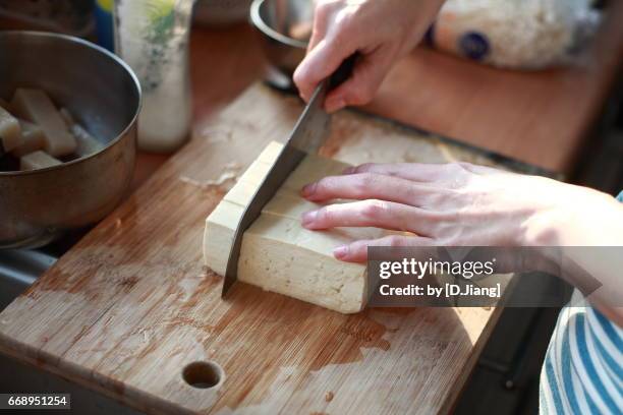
The direct distance between the knife located at (288, 161) and point (121, 316) works out to 16.3 cm.
Straight-line distance, point (161, 219) to point (336, 234): 14.0 cm.
The knife appears at a camera distance of 84.3 cm.
The distance between the camera and point (121, 316) comes out to 79.0 cm.
The distance from the camera to point (405, 154) is 95.5 cm.
